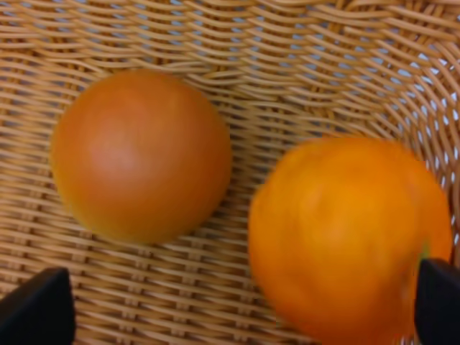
Comparing the gripper with the apple, is the gripper the one farther to the right? Answer yes or no. -> Yes
The apple is where the tan basket seen at (215,29) has to end up. Which way does it move, left or right? -> Left
The apple won't move. To reach it, does the tan basket seen at (215,29) go up or down in the image? -> Down
